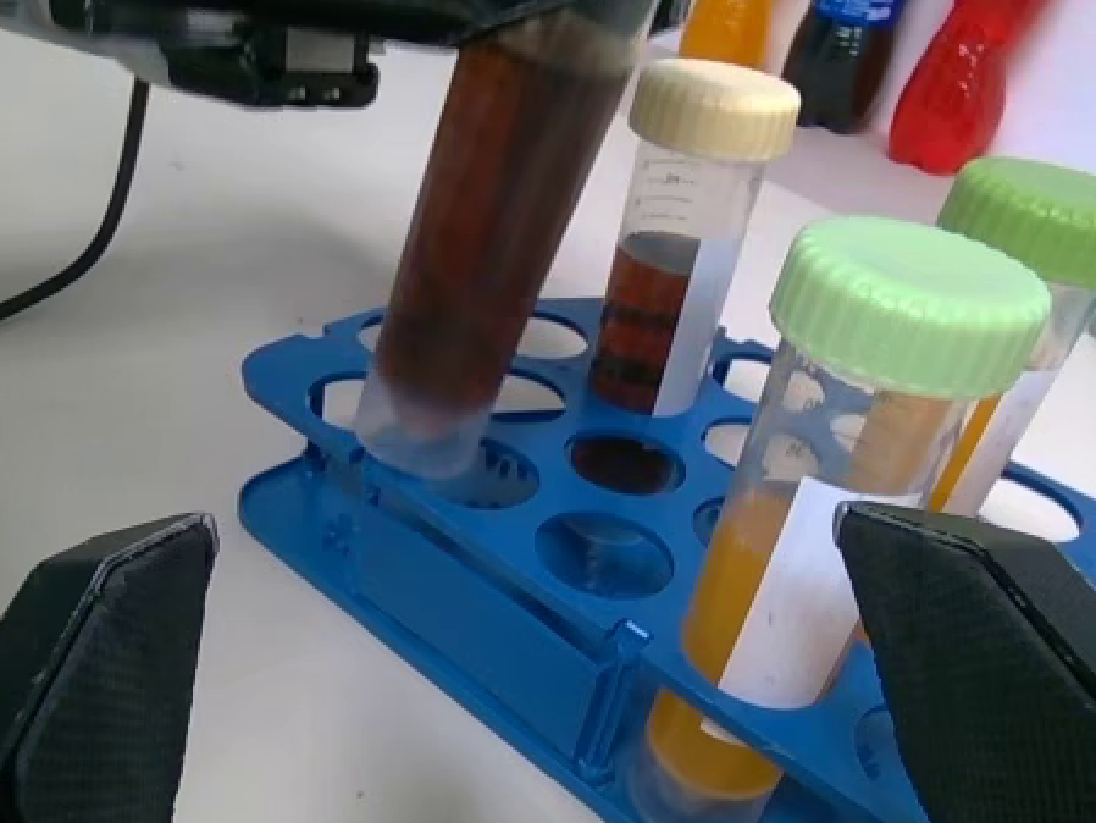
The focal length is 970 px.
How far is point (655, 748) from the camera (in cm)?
17.8
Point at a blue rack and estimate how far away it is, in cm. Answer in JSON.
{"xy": [482, 584], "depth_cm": 19.1}
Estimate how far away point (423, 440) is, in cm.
19.2
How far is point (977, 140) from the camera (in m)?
0.58
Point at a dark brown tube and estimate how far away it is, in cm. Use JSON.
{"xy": [499, 218], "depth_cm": 16.3}
